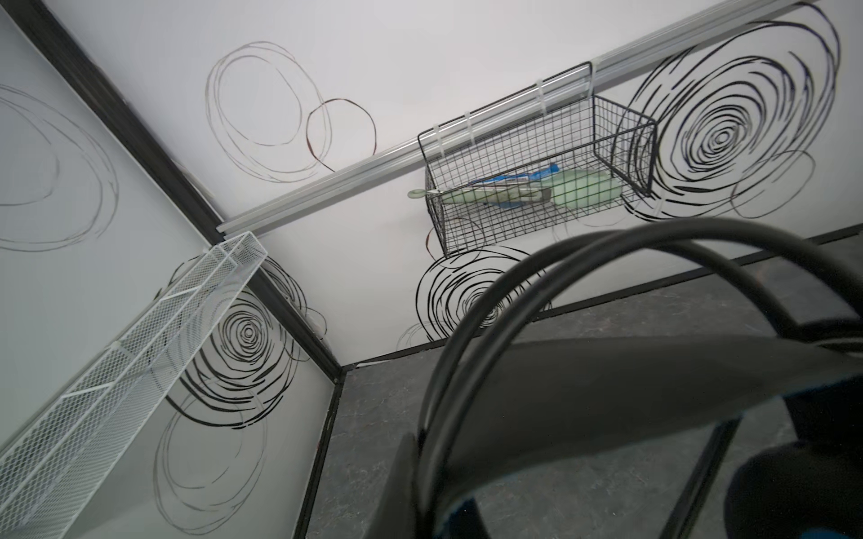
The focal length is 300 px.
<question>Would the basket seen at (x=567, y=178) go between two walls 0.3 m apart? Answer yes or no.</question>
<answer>yes</answer>
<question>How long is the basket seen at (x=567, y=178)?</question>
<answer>approx. 38.2 cm</answer>
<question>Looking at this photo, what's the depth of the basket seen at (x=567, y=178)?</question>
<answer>approx. 38.0 cm</answer>
